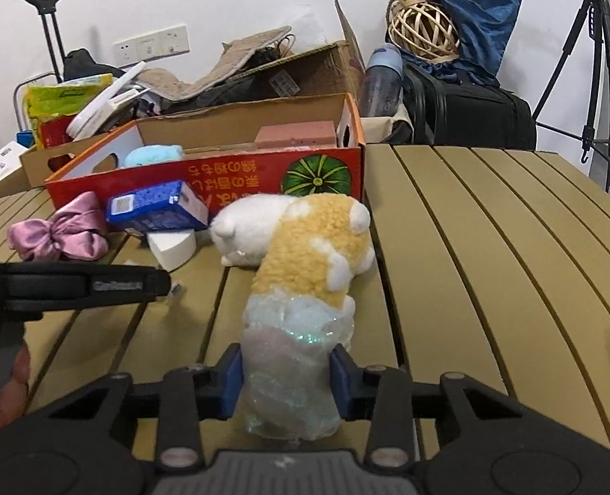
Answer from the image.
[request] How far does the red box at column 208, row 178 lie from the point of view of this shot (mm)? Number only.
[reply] 297
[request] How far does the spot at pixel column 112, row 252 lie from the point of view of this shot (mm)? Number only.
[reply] 308
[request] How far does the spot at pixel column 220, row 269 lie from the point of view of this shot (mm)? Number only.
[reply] 278
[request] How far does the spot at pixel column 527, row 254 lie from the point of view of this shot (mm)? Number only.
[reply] 260
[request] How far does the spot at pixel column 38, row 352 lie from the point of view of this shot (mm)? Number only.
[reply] 205
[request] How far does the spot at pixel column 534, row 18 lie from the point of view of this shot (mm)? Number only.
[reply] 771
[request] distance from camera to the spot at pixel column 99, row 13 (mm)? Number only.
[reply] 831
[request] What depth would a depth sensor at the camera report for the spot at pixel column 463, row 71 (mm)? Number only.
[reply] 724
